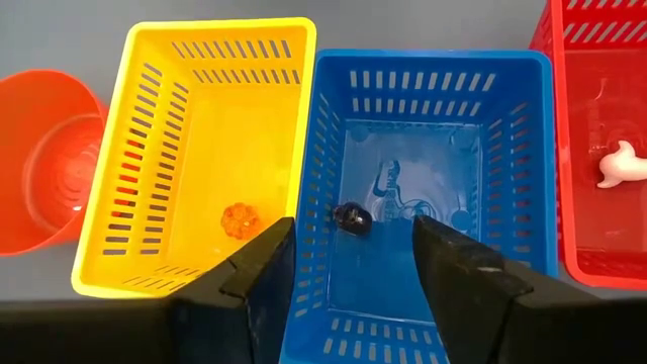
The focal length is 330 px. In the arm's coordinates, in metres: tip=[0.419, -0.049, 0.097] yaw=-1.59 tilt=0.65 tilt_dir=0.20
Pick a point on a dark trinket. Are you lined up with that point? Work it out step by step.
Dark trinket: pixel (353, 218)
Spot straight below the gripper: (364, 254)
Error right in the image ≈ -0.005 m
Error up in the image ≈ 0.019 m
Image right, in the arm's axes = (cos(yaw), sin(yaw)) = (cos(-1.59), sin(-1.59)) = (-0.019, -1.000)
Image up, in the arm's axes = (-sin(yaw), cos(yaw)) = (1.000, -0.019)
Move = error right × image right + error up × image up = -0.005 × (-0.019, -1.000) + 0.019 × (1.000, -0.019) = (0.019, 0.005) m
Target = tip + move = (0.419, -0.049) + (0.019, 0.005) = (0.438, -0.044) m
Distance to move = √(0.019² + 0.005²) = 0.01965 m
Lined up (within 0.02 m)? 0.01965 < 0.02, so yes
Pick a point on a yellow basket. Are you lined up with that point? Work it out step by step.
Yellow basket: pixel (202, 152)
Spot straight below the gripper: (364, 254)
Error right in the image ≈ -0.110 m
Error up in the image ≈ 0.070 m
Image right, in the arm's axes = (cos(yaw), sin(yaw)) = (cos(-1.59), sin(-1.59)) = (-0.019, -1.000)
Image up, in the arm's axes = (-sin(yaw), cos(yaw)) = (1.000, -0.019)
Move = error right × image right + error up × image up = -0.110 × (-0.019, -1.000) + 0.070 × (1.000, -0.019) = (0.072, 0.109) m
Target = tip + move = (0.419, -0.049) + (0.072, 0.109) = (0.491, 0.060) m
Distance to move = √(0.072² + 0.109²) = 0.131 m
Lined up (within 0.02 m)? 0.131 ≥ 0.02, so no
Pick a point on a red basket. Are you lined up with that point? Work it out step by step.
Red basket: pixel (607, 233)
Spot straight below the gripper: (364, 254)
Error right in the image ≈ 0.133 m
Error up in the image ≈ 0.010 m
Image right, in the arm's axes = (cos(yaw), sin(yaw)) = (cos(-1.59), sin(-1.59)) = (-0.019, -1.000)
Image up, in the arm's axes = (-sin(yaw), cos(yaw)) = (1.000, -0.019)
Move = error right × image right + error up × image up = 0.133 × (-0.019, -1.000) + 0.010 × (1.000, -0.019) = (0.007, -0.133) m
Target = tip + move = (0.419, -0.049) + (0.007, -0.133) = (0.426, -0.182) m
Distance to move = √(0.007² + (-0.133)²) = 0.133 m
Lined up (within 0.02 m)? 0.133 ≥ 0.02, so no
